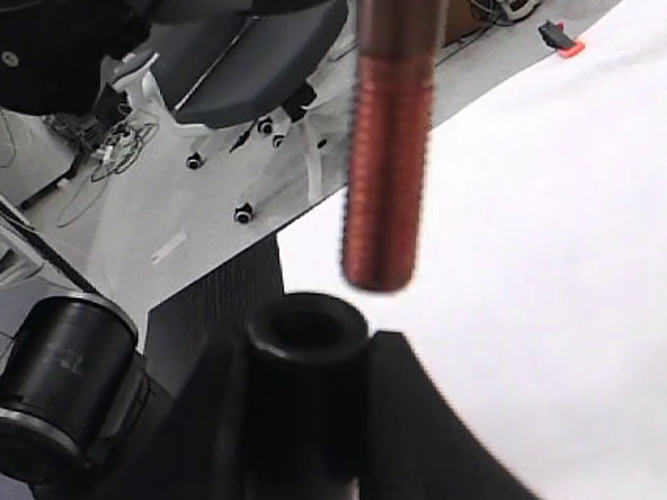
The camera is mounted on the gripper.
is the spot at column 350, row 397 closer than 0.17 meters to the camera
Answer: yes
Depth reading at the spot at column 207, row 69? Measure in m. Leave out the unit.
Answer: 2.42
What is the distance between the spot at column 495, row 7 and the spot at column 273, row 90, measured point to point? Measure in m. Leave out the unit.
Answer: 0.84
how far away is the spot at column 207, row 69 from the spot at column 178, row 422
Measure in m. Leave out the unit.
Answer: 2.43
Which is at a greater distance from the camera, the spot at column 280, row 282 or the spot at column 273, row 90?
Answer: spot at column 273, row 90
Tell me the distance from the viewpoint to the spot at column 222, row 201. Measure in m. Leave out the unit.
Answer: 2.71
